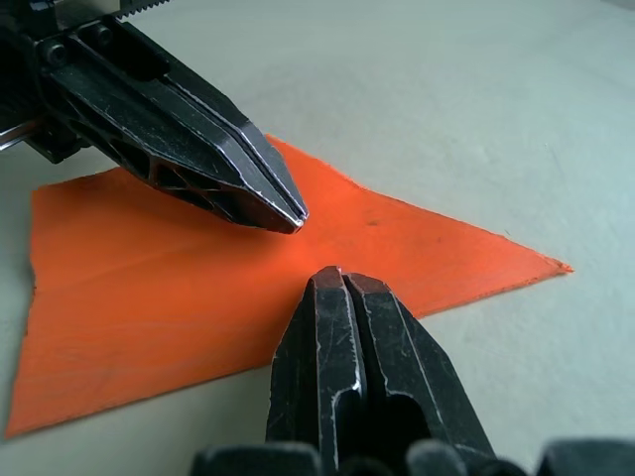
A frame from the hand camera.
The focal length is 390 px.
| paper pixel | x=148, y=288 |
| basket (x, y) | not in view |
